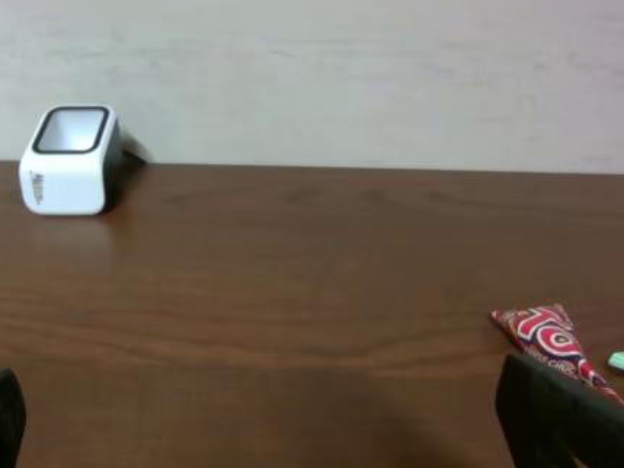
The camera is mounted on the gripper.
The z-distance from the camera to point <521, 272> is 44.3 centimetres.
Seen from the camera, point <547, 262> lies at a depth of 45.9 centimetres.
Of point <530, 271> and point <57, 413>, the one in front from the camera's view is point <57, 413>.
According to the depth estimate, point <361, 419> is 29.4 centimetres from the camera.
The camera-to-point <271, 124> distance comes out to 58.6 centimetres.
